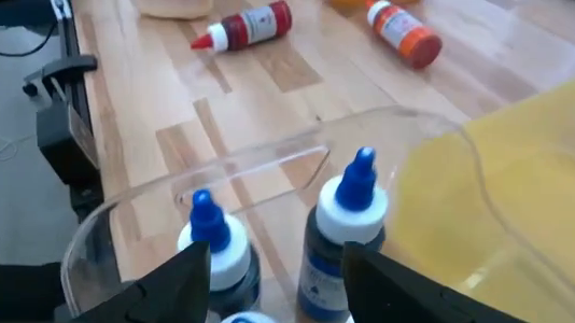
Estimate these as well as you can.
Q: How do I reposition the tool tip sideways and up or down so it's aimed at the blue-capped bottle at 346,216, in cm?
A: Right 2.8cm / up 0.1cm
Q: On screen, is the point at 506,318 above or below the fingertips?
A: Below
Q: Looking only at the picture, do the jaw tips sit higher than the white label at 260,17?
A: No
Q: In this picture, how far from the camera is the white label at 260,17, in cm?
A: 38.4cm
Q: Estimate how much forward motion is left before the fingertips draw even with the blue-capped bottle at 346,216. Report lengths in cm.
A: 2.7cm
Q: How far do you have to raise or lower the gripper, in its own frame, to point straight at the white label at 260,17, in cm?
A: Up 10.5cm
